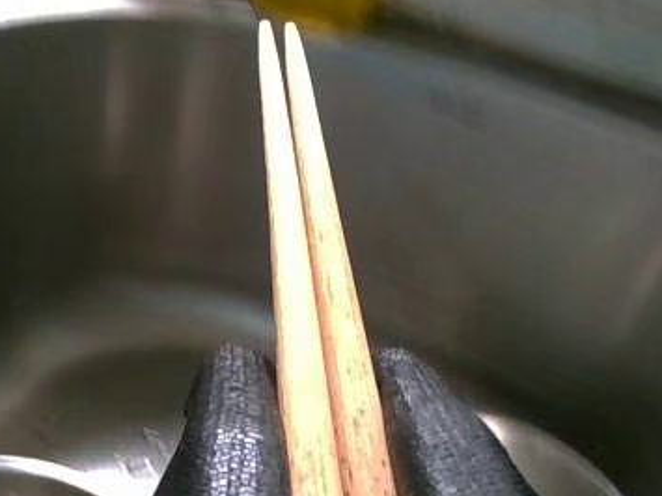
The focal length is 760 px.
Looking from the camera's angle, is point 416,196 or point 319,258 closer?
point 319,258

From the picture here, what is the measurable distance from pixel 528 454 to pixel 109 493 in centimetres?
21.0

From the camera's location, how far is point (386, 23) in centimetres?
43.8

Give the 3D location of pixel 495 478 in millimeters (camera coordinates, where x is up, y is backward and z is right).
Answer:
(-22, -72, 15)

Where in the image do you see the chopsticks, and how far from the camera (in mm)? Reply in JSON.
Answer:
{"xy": [306, 265], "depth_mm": 114}

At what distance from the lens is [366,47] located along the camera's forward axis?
410 mm

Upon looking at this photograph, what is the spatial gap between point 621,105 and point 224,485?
15.45 inches

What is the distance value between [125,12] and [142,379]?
206 mm

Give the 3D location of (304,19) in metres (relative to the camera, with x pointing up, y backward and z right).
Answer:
(0.119, -0.412, -0.015)

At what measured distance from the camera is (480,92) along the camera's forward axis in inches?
15.83

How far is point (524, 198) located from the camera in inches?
16.17

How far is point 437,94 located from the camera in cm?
40.8

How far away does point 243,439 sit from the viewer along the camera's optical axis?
0.239ft

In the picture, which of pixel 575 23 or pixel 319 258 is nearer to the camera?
pixel 319 258

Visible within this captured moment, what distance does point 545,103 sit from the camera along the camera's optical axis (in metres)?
0.398

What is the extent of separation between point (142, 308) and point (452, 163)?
20.3 cm

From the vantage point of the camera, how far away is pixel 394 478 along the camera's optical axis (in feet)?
0.255

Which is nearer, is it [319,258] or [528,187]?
[319,258]
